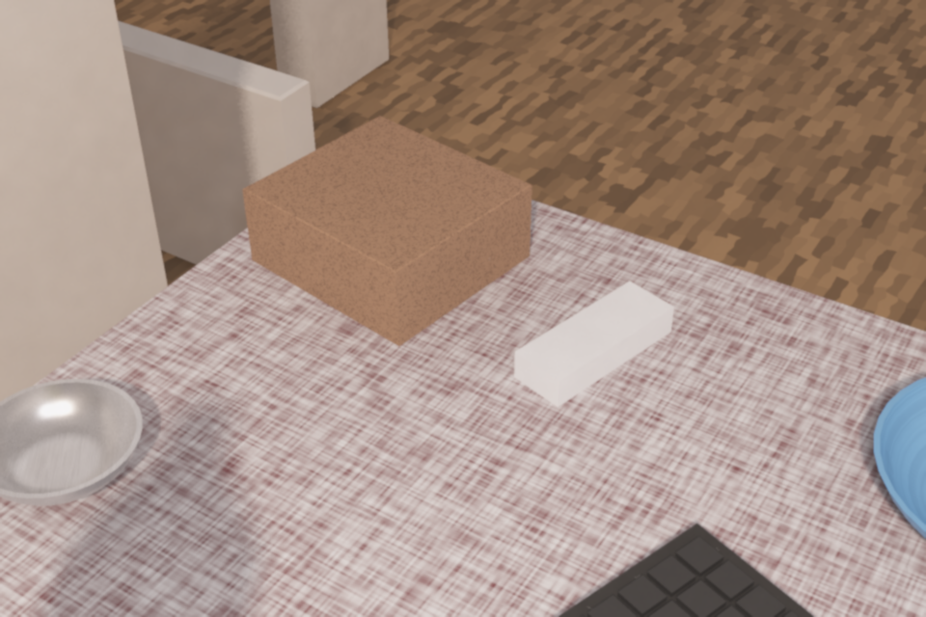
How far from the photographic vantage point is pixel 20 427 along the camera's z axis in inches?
26.86

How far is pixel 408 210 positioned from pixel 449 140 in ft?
5.045

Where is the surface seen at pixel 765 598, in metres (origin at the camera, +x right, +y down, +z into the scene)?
(0.139, 0.133, 0.580)

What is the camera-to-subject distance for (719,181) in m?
2.167

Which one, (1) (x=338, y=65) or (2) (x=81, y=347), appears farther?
(1) (x=338, y=65)

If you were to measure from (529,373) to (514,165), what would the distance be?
60.09 inches

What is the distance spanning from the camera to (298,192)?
2.562 ft

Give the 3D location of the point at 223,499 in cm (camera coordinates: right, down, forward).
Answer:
(-12.4, 9.9, 65.4)

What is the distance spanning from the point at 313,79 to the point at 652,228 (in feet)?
2.339

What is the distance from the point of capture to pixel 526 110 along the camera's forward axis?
2.367 meters

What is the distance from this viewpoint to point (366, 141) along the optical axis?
0.829 metres

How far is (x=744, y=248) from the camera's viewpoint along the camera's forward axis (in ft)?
6.599

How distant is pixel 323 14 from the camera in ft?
7.523

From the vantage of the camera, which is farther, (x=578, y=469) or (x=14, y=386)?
(x=14, y=386)

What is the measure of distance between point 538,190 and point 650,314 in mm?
1422

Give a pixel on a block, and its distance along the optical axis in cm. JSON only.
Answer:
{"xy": [592, 343], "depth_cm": 72.2}

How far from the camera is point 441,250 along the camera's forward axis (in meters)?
0.741

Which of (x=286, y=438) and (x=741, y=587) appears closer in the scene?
(x=741, y=587)
